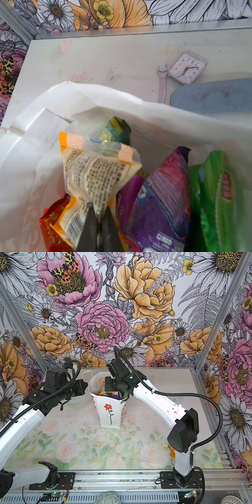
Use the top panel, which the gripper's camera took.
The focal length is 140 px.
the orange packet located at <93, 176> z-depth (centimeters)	9
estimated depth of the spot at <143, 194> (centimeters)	13
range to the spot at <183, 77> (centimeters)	35
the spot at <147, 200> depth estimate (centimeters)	12
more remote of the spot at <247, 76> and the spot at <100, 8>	spot at <100, 8>
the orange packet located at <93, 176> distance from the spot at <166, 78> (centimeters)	34
